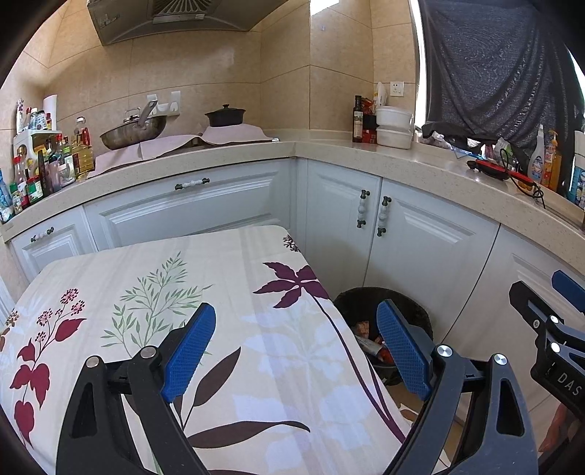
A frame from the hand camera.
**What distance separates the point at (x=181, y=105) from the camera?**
The point at (x=181, y=105) sits about 910 mm away.

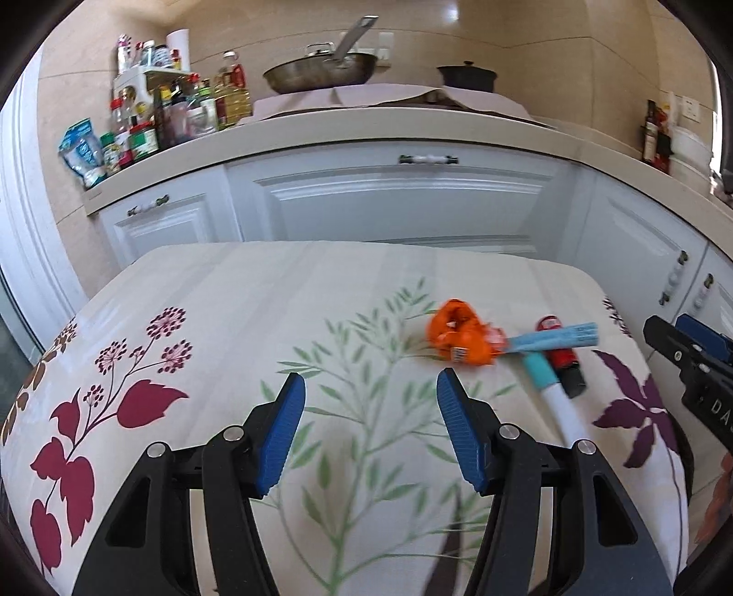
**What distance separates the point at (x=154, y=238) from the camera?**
The point at (x=154, y=238) sits about 481 mm away.

